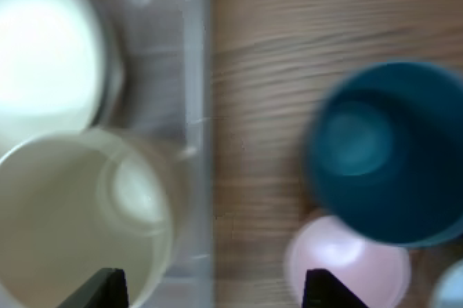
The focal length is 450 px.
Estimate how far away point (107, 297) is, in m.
0.085
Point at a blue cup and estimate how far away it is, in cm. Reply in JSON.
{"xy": [408, 127], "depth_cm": 33.5}
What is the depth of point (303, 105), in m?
0.382
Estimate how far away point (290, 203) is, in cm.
38.6
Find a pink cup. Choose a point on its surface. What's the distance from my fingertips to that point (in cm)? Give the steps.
Where the fingertips would meet: at (205, 296), depth ~ 9.5 cm
Pink cup: at (368, 264), depth ~ 33.3 cm
Forward = object depth - fingertip depth = 33.3 - 9.5 = 23.8 cm
Right of the fingertips ~ 12.1 cm
Down from the fingertips ~ 6.4 cm
Distance = sqrt(forward**2 + right**2 + down**2) = sqrt(23.8**2 + 12.1**2 + 6.4**2) = 27.5 cm
